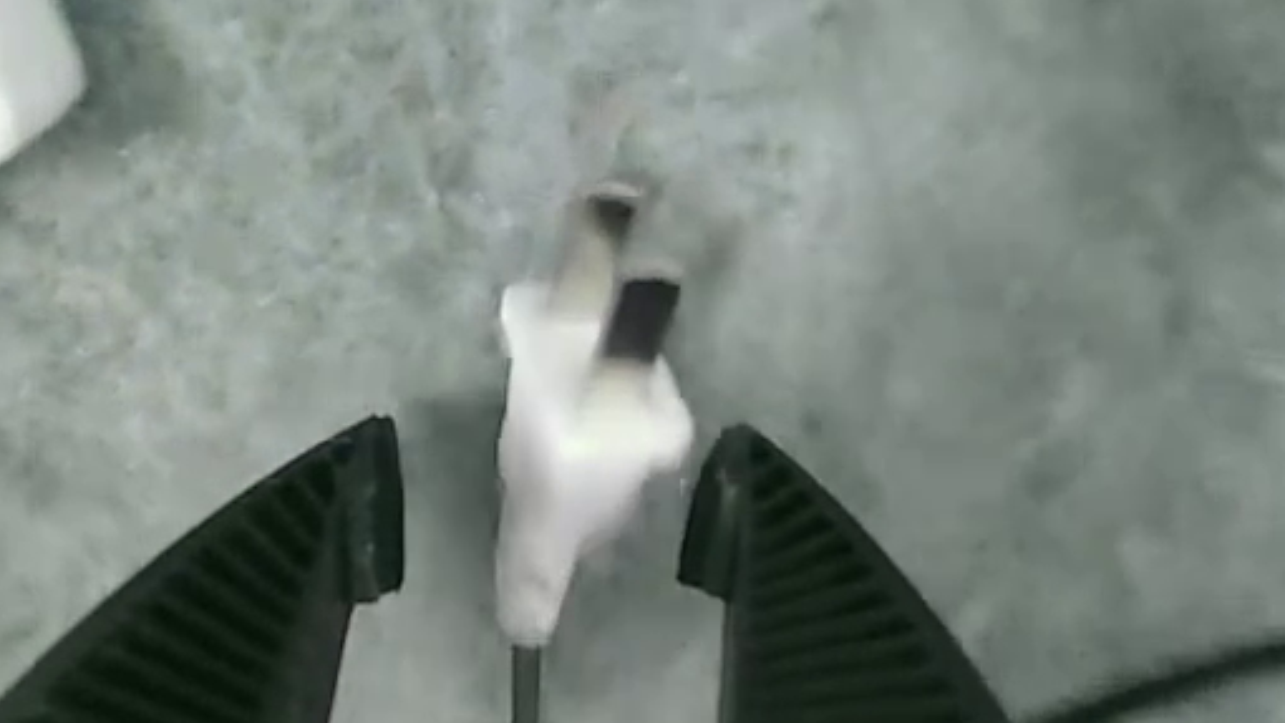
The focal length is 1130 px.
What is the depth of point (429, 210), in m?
0.116
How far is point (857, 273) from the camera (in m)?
0.120
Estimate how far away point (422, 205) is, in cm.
11.6
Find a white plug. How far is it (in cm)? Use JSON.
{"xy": [598, 421], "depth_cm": 11.7}
